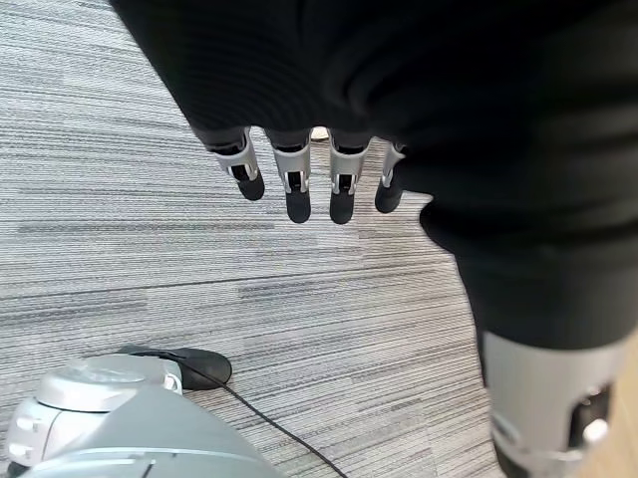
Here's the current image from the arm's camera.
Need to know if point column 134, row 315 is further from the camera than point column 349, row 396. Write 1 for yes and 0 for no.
0

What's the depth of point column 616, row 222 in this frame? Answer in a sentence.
In camera coordinates, point column 616, row 222 has a depth of 5 centimeters.

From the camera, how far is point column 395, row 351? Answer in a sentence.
The camera is separated from point column 395, row 351 by 70 centimeters.

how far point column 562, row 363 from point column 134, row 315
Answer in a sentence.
The distance of point column 562, row 363 from point column 134, row 315 is about 57 centimeters.

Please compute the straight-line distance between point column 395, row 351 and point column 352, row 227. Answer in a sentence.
As the crow flies, point column 395, row 351 to point column 352, row 227 is 30 centimeters.

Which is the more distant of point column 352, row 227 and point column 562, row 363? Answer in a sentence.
When point column 352, row 227 and point column 562, row 363 are compared by camera distance, the farther is point column 352, row 227.

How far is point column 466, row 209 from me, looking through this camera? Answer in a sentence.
In camera coordinates, point column 466, row 209 has a depth of 6 centimeters.

